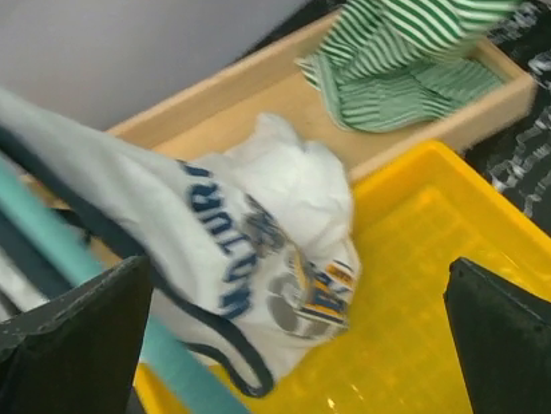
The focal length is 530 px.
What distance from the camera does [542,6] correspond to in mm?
670

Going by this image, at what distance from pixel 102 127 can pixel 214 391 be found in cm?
55.6

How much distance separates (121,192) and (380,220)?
1.061 feet

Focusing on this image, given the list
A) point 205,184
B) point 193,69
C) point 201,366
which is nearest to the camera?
point 201,366

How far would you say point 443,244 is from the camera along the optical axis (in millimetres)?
531

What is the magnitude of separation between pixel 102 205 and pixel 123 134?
0.37 meters

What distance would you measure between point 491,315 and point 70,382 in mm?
85

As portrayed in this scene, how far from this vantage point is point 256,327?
15.07 inches

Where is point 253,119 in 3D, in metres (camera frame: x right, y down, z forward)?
(-0.028, -0.111, 0.669)

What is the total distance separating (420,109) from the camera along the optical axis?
23.43 inches

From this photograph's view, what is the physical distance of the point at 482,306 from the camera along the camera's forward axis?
114mm

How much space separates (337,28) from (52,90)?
0.35 metres

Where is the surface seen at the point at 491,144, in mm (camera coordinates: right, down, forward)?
(245, -71, 581)

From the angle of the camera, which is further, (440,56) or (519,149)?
(519,149)

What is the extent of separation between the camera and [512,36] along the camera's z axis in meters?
0.65

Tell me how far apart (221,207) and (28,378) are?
28.8 centimetres

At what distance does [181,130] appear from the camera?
0.68 meters

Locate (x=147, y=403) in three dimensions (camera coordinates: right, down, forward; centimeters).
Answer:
(-11.0, 17.0, 45.7)

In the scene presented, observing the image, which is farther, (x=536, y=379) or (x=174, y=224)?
(x=174, y=224)

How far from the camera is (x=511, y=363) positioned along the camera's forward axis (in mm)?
99

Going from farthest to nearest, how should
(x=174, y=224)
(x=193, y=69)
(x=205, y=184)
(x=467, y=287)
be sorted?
(x=193, y=69), (x=205, y=184), (x=174, y=224), (x=467, y=287)

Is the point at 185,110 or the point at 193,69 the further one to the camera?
the point at 193,69

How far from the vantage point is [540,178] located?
1.790 feet
